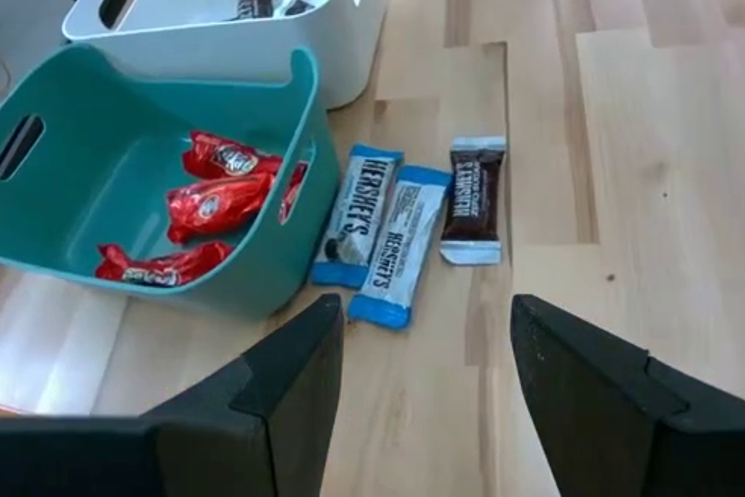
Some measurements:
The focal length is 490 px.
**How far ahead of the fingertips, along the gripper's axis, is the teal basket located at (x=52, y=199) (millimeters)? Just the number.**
205

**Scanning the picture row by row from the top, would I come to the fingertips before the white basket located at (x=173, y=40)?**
no

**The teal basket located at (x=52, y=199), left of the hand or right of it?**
left

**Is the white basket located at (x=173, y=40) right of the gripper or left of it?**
left

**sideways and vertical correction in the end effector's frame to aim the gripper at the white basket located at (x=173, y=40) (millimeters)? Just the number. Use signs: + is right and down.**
(-136, -62)

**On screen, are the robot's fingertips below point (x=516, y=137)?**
yes

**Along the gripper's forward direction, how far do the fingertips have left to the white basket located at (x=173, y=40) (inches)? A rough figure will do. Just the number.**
8

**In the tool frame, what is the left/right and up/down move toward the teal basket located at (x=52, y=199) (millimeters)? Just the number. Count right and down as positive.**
(-226, 34)

